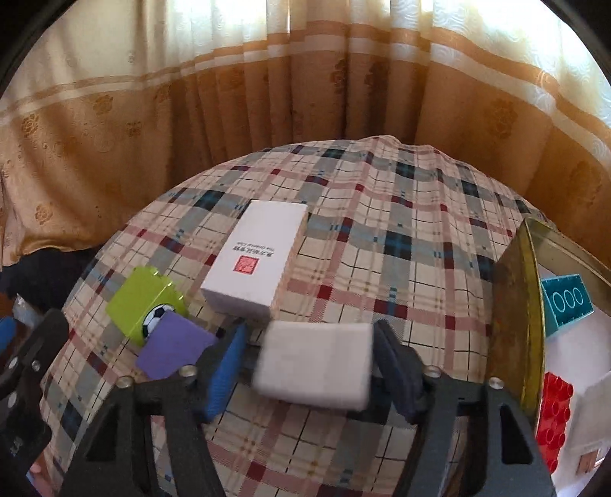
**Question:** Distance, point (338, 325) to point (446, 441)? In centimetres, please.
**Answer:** 6.7 cm.

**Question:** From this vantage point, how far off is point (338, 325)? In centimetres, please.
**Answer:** 10.0 cm.

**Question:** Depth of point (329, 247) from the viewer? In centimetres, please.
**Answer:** 16.1 cm.

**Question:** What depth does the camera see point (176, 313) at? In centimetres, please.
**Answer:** 11.2 cm.

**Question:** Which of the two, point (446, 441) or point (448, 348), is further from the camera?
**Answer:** Point (448, 348).

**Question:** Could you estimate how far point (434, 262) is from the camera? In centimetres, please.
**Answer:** 15.2 cm.

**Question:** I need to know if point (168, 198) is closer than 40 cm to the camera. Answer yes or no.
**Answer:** Yes.

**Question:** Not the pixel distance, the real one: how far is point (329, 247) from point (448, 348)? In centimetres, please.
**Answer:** 10.2 cm.

